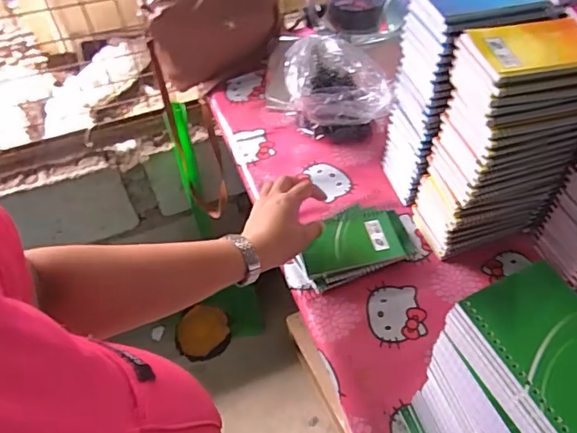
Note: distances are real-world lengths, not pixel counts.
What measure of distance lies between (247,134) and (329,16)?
330 mm

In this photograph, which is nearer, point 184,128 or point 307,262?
point 307,262

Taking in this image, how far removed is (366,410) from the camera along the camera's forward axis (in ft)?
1.734

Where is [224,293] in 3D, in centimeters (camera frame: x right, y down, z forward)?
(-16.7, 21.7, 138.3)

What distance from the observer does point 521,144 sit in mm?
508

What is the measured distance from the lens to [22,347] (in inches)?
9.37

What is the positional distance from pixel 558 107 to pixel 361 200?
0.975 ft

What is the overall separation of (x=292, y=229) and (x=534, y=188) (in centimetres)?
30.3

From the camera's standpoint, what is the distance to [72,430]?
231 millimetres

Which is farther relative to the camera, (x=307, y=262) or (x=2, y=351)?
(x=307, y=262)

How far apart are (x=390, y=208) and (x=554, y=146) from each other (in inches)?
9.17

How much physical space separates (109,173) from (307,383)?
691 mm

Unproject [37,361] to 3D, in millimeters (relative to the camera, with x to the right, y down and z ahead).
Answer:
(-114, 68, 240)

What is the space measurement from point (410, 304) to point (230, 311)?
0.846 meters

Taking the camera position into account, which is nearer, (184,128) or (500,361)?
(500,361)

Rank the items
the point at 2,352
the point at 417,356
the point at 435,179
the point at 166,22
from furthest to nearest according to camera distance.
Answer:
the point at 166,22 → the point at 435,179 → the point at 417,356 → the point at 2,352

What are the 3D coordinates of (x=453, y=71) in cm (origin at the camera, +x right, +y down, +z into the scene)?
(18.3, -15.8, 52.6)

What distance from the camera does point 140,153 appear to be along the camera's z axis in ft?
3.597

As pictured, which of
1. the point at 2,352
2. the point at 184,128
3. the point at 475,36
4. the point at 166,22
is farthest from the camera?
the point at 184,128

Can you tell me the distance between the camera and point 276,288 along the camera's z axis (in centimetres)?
138.6

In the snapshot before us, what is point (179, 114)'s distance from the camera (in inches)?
39.53

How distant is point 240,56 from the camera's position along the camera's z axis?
90.4cm

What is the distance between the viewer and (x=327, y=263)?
0.661 meters
